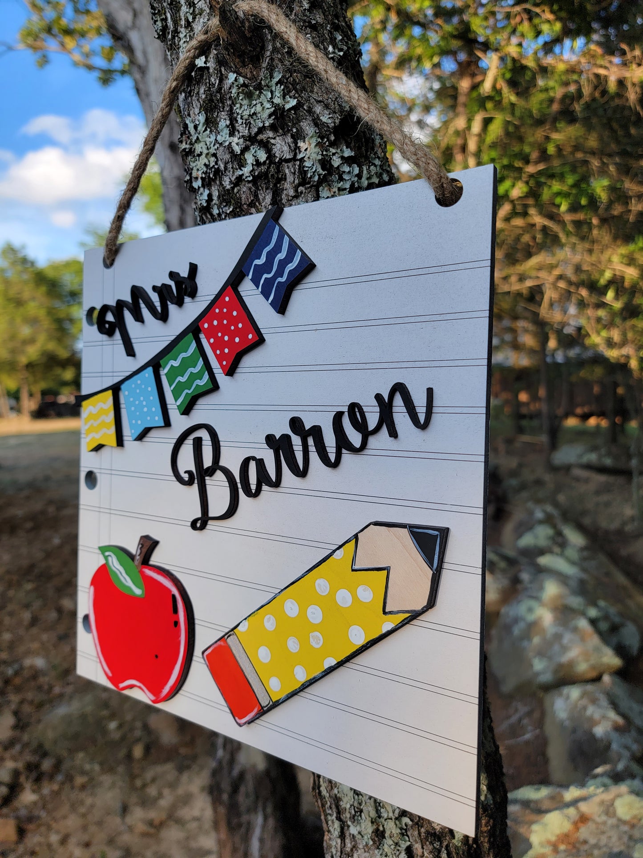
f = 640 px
Q1. The black cursive text 'barron' at pixel (286, 451) and the red apple at pixel (140, 622): distance?
A1. About 166 mm apart.

Q2. What is the true 3D distance from the yellow pencil at pixel (328, 616) to the wooden sign at pixel (299, 481)?
A2. Straight line: 73 mm.

Q3. Which of the gray rock at pixel (547, 640) and the wooden sign at pixel (299, 481) is the camera farther from?
A3. The gray rock is farther.

Q4. I'd like the distance from the camera to the black cursive text 'barron'.
A4. Looks like 349 mm.

